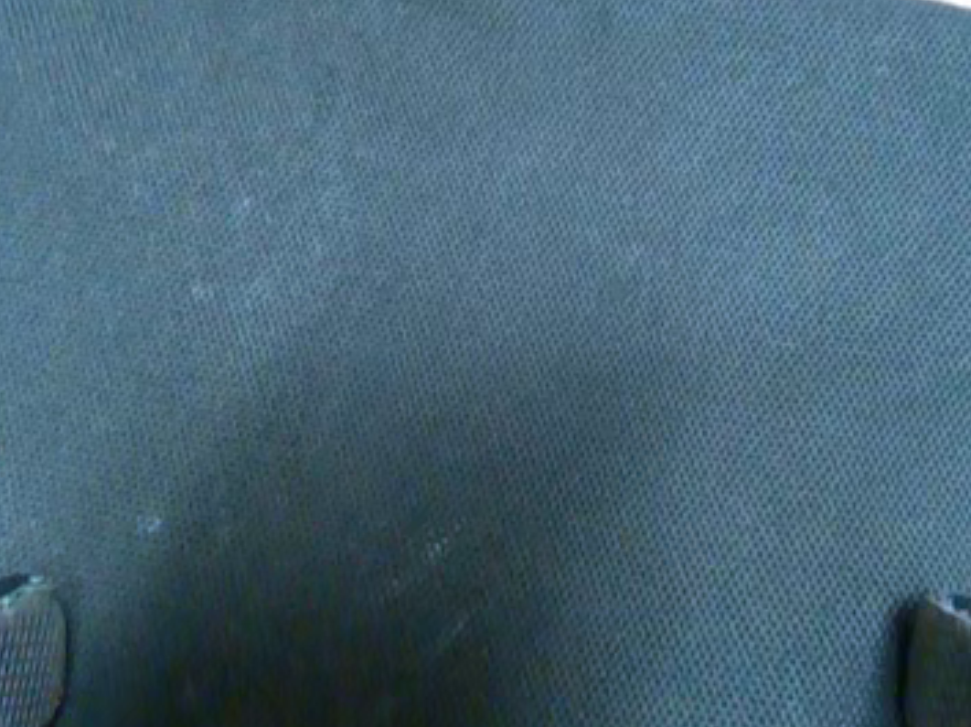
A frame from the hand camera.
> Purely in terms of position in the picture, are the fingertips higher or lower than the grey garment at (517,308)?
lower
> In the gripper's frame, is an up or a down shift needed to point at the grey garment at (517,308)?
up
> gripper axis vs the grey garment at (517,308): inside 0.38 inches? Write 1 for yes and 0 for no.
0
